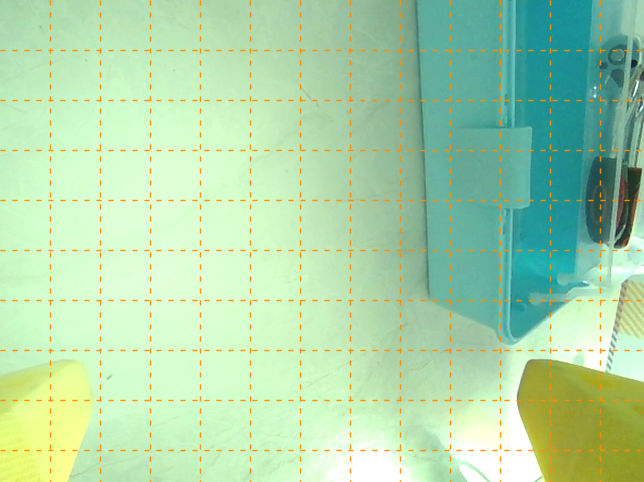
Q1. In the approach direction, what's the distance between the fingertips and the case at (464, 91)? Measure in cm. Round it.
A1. Still 21 cm.

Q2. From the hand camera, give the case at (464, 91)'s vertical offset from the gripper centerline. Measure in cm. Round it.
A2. Move 3 cm up.

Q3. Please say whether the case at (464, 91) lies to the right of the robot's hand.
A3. yep

